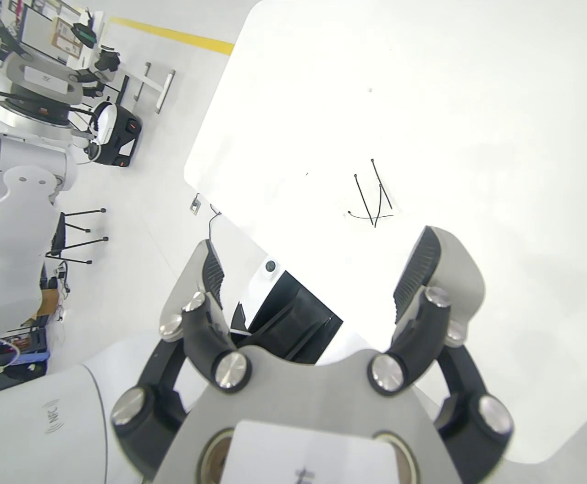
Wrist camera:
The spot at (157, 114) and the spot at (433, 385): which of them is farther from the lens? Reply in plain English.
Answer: The spot at (157, 114) lies farther out.
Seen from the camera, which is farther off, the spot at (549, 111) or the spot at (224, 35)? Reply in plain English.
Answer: The spot at (224, 35) is further away.
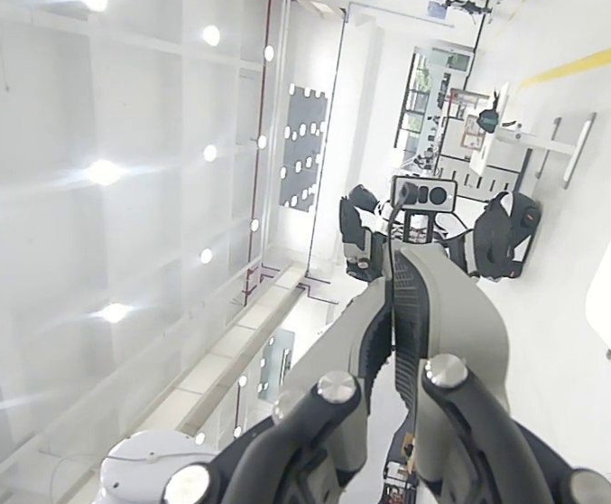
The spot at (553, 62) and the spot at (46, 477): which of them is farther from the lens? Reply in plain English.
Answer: The spot at (46, 477) lies farther out.
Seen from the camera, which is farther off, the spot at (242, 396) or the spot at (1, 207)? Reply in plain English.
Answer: The spot at (242, 396) is further away.
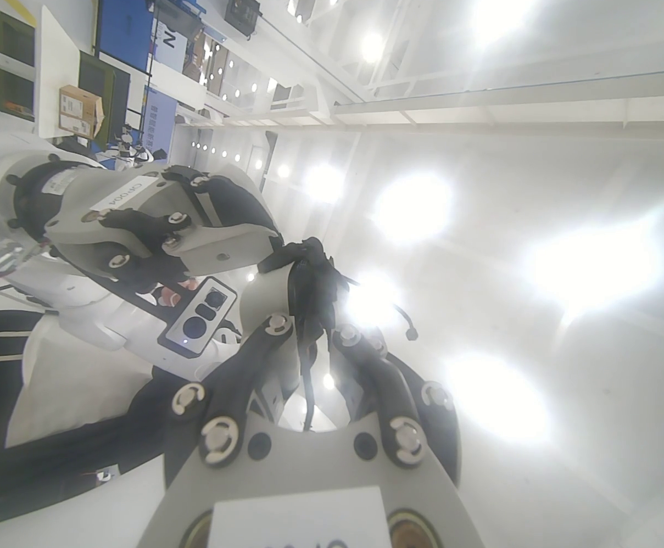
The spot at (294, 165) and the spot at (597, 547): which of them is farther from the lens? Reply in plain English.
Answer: The spot at (294, 165) lies farther out.
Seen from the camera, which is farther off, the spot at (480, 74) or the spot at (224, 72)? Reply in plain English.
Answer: The spot at (224, 72) is further away.
